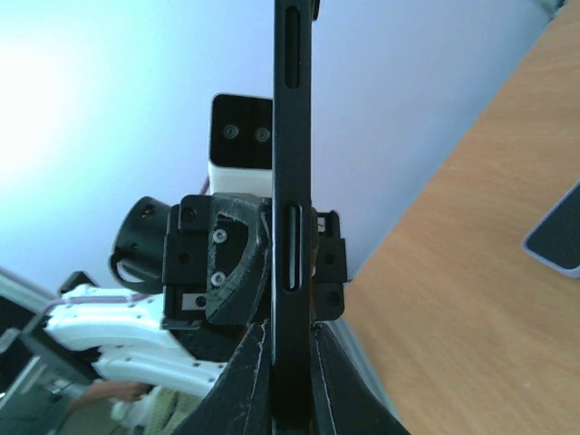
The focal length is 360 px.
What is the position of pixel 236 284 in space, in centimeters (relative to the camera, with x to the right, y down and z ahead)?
(-2.0, 2.8, 14.5)

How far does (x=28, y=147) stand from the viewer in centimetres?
61.9

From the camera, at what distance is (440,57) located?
2.191ft

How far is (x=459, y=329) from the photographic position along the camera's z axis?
0.405m

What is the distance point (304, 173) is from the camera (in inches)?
2.82

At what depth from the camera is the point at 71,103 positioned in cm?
60.9

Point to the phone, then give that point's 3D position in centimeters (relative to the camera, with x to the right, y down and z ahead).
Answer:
[292, 163], at (0.1, -1.0, 7.2)

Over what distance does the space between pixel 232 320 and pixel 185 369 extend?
0.296 m

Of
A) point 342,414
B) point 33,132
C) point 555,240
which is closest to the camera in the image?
point 342,414

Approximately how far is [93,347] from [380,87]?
24.34 inches

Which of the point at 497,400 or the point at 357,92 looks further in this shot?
the point at 357,92

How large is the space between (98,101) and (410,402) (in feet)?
2.157

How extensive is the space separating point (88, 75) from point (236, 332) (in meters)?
0.542

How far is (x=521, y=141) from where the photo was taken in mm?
495

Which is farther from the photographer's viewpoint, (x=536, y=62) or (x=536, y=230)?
(x=536, y=62)

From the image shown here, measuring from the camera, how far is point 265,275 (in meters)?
0.137

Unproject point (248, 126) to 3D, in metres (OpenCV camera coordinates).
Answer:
(-0.022, -0.051, 0.204)

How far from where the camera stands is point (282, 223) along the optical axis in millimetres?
71
